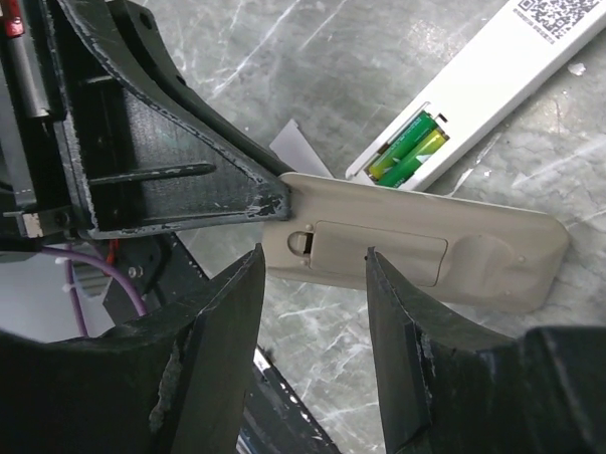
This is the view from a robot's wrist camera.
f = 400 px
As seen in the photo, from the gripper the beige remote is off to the right.
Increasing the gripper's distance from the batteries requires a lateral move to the left.
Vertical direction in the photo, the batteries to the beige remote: down.
